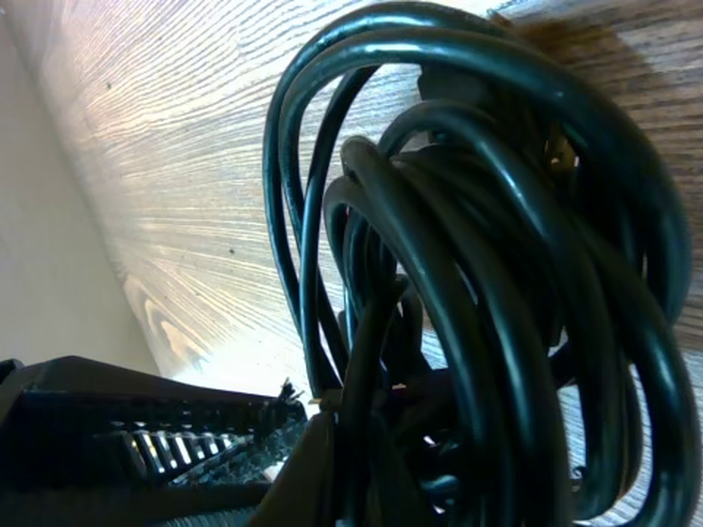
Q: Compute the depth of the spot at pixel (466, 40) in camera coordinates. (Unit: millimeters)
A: 77 millimeters.
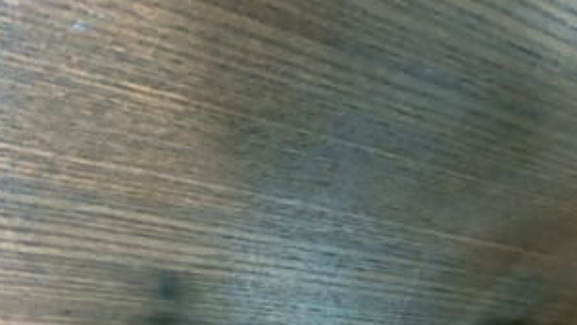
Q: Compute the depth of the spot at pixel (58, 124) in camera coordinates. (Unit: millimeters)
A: 105 millimeters.
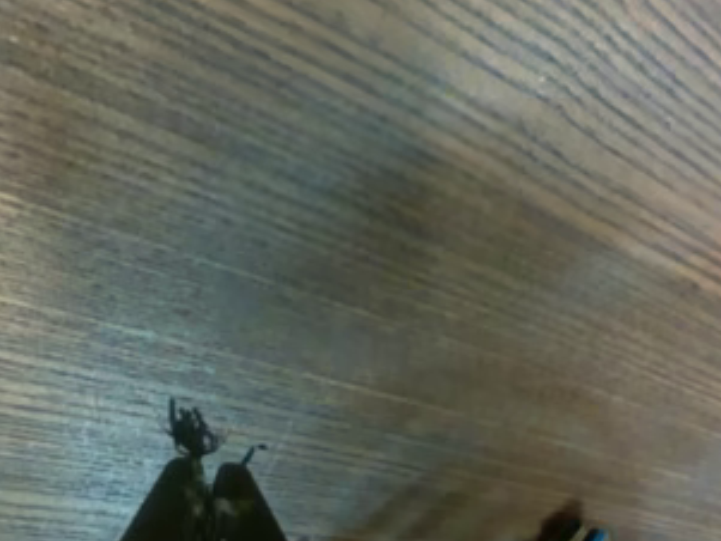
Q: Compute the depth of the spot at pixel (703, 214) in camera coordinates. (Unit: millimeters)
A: 179 millimeters.
